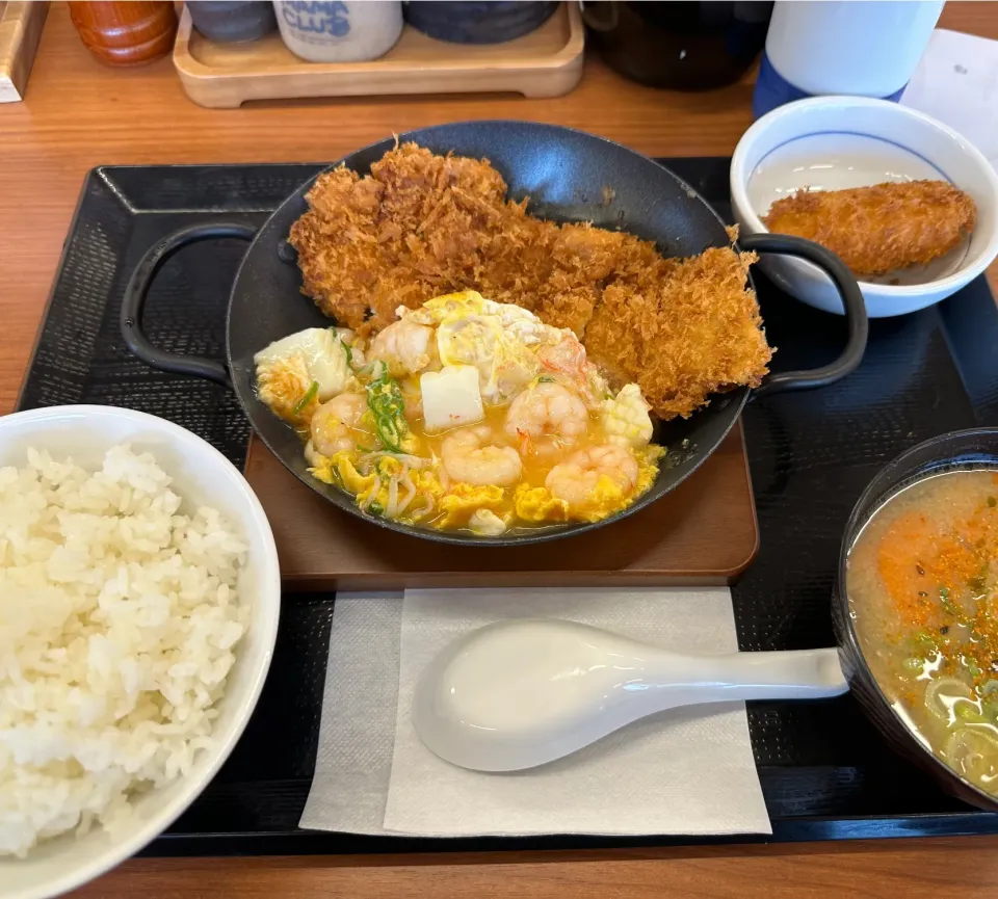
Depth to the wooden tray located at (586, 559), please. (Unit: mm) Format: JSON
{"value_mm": 336}
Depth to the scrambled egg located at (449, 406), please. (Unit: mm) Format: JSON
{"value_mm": 354}
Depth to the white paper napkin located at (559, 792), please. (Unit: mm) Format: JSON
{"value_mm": 301}
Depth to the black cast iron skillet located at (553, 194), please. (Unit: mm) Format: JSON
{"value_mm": 401}
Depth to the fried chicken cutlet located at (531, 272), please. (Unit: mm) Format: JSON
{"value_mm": 387}
